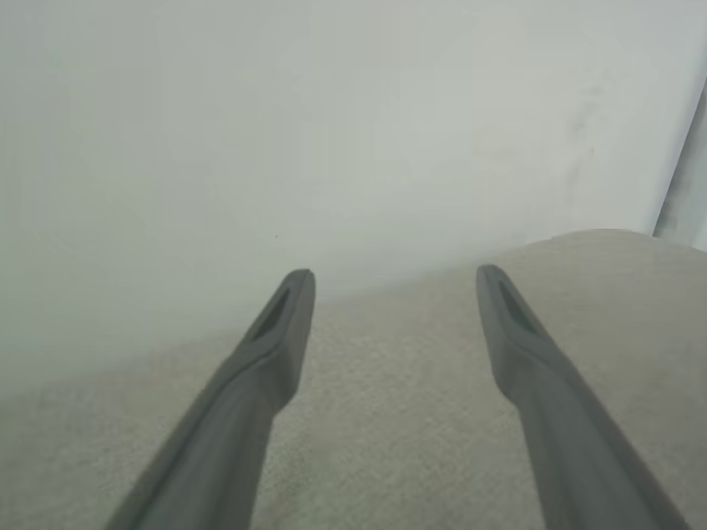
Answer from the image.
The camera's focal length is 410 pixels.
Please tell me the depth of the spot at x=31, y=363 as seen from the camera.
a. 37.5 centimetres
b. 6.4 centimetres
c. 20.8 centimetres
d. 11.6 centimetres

a.

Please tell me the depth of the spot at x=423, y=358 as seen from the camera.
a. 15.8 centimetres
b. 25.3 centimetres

b.

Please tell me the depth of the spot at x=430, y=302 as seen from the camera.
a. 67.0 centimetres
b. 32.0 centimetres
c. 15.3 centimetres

b.

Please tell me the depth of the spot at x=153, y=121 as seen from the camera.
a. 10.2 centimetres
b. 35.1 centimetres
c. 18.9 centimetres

b.

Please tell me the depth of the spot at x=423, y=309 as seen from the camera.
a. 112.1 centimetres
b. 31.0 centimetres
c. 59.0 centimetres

b.

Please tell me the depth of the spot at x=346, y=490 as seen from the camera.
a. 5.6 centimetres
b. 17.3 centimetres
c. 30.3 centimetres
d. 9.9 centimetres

b.

